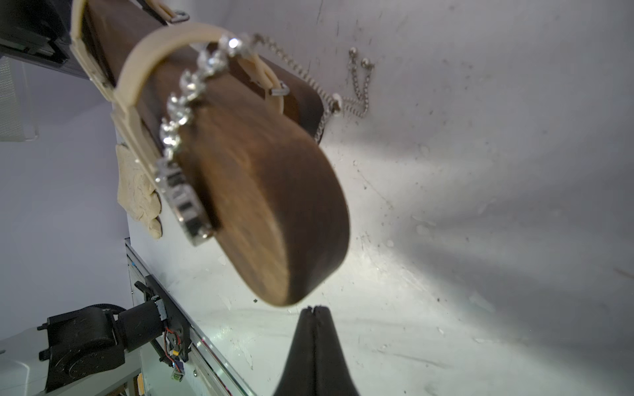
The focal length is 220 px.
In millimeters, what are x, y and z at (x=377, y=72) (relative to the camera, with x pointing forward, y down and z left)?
(113, -58, -33)

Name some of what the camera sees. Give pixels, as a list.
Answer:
- silver jewelled watch [181, 191]

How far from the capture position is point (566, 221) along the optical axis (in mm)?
78

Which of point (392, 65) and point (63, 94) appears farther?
point (63, 94)

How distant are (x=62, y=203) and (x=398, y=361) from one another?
0.73m

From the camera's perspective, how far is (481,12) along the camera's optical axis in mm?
85

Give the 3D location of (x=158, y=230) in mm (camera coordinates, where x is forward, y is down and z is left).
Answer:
(374, 58, 259)

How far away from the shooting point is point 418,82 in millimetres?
102

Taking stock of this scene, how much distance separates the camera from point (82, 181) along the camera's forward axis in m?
0.53

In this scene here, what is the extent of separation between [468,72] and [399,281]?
0.316 ft

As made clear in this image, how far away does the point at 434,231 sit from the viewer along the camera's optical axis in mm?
106

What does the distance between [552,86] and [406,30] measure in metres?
0.06

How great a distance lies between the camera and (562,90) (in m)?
0.07

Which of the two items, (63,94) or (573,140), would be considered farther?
(63,94)

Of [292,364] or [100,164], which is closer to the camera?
[292,364]

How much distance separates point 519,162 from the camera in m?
0.08

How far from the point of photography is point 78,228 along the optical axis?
53.6 centimetres
